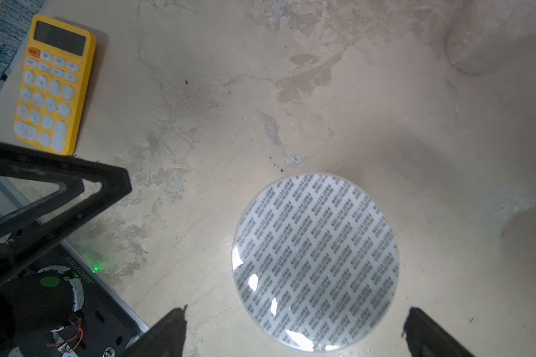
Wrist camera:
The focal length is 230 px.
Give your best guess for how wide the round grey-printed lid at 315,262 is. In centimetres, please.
The real-world width of the round grey-printed lid at 315,262 is close to 8.4cm.
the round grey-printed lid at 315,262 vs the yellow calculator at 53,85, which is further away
Between the round grey-printed lid at 315,262 and the yellow calculator at 53,85, the object deeper in the scene is the yellow calculator.
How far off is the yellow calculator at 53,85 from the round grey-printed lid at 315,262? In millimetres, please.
The direct distance between the round grey-printed lid at 315,262 and the yellow calculator at 53,85 works out to 364mm.
